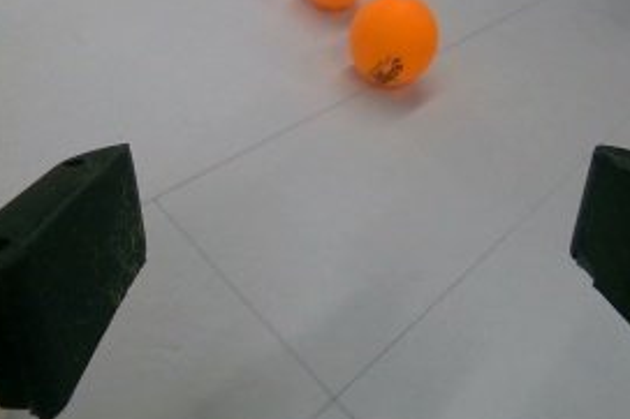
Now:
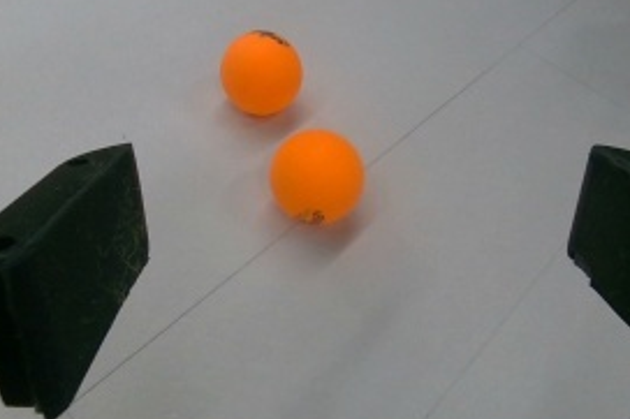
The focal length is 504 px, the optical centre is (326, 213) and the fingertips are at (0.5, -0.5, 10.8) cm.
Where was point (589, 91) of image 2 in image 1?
[626, 29]
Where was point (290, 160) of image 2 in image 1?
[371, 17]
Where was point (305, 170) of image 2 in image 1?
[386, 22]
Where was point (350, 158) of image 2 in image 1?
[429, 17]
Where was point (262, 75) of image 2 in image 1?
out of view
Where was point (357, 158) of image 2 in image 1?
[434, 21]
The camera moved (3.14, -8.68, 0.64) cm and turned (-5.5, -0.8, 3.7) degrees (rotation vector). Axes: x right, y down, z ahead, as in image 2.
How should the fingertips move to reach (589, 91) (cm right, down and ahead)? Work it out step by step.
In image 1: (626, 29)
Lens distortion: small
Corrected for the turn = (626, 29) rotated by (5.5, 0.8, -3.7) degrees = (634, -50)
Parallax in y = -50 − 91 = -141 px
Pixels from centre = -50 − 213 = -263 px
Depth = (focal length × move down − pixels from centre × move ahead) ÷ parallax = (504 × (-8.68) − (-263) × 0.64) ÷ (-141) = (-4374.72 − (-168.32)) ÷ (-141) = -4206.4 ÷ (-141) = 29.8 cm
Right of the camera ≈ 15.7 cm
Down from the camera ≈ -7.3 cm
Offset = (right, down, depth) − fingertips = (15.7, -7.3, 29.8) − (0.5, -0.5, 10.8) = (15.2, -6.8, 19.0) cm
Between the fingers? no
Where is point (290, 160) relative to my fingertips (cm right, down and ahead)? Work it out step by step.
In image 1: (371, 17)
Lens distortion: small
Corrected for the turn = (371, 17) rotated by (5.5, 0.8, -3.7) degrees = (365, -44)
Parallax in y = -44 − 160 = -204 px
Pixels from centre = -44 − 213 = -257 px
Depth = (focal length × move down − pixels from centre × move ahead) ÷ parallax = (504 × (-8.68) − (-257) × 0.64) ÷ (-204) = (-4374.72 − (-164.48)) ÷ (-204) = -4210.24 ÷ (-204) = 20.6 cm
Right of the camera = (x − centre x) × depth ÷ focal length = (290 − 326) × 20.6 ÷ 504 = -1.5 cm
Down from the camera = (y − centre y) × depth ÷ focal length = (160 − 213) × 20.6 ÷ 504 = -2.2 cm
Offset = (right, down, depth) − fingertips = (-1.5, -2.2, 20.6) − (0.5, -0.5, 10.8) = (-2.0, -1.7, 9.8) cm
Between the fingers? no
